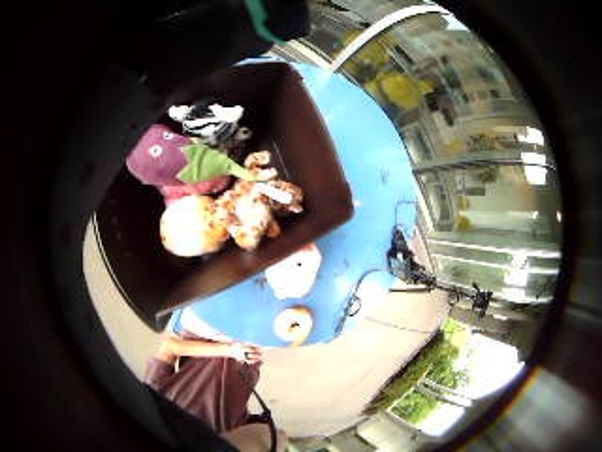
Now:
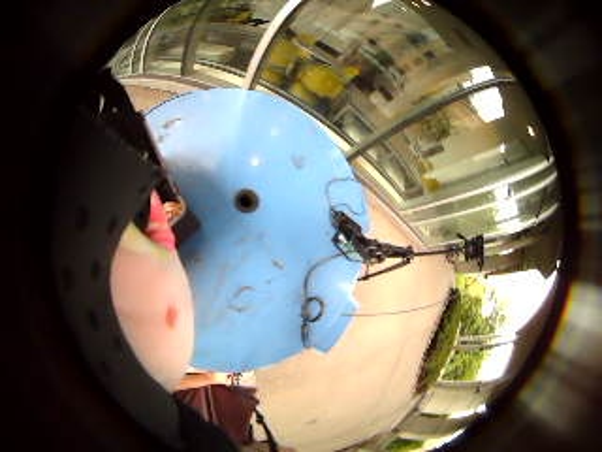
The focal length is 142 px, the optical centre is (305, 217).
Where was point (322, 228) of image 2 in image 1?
[383, 241]
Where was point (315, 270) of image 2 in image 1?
[367, 275]
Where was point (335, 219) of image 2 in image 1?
[395, 236]
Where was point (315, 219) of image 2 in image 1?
[382, 231]
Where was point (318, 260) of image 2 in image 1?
[373, 268]
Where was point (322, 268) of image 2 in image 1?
[372, 274]
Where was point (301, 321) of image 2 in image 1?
[343, 314]
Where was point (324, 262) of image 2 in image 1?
[375, 270]
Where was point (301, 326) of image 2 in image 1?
[341, 319]
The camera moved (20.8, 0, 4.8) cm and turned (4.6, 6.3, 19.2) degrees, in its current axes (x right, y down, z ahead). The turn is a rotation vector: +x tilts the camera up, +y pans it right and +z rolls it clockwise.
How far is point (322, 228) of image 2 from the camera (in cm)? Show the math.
Same point in image 1: (383, 241)
Lens distortion: too large to triangulate
Depth ≈ 47.7 cm
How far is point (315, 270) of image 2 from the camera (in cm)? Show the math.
Same point in image 1: (367, 275)
Lens distortion: too large to triangulate
Depth ≈ 43.8 cm
